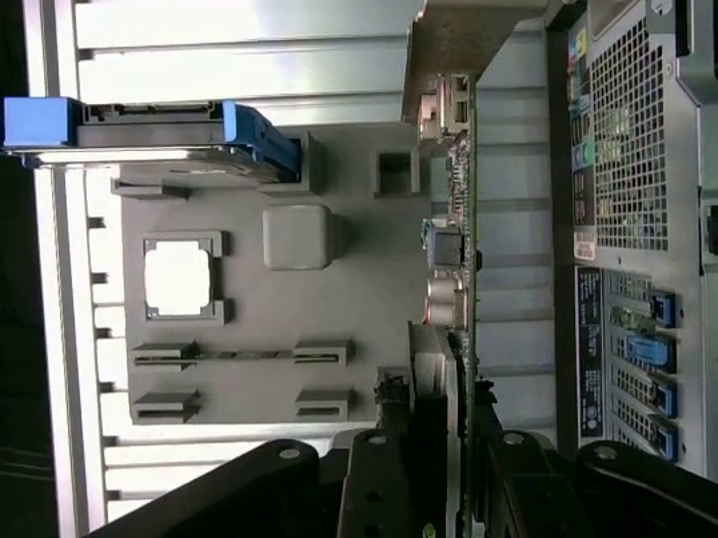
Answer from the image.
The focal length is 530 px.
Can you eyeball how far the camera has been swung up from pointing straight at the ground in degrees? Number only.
8

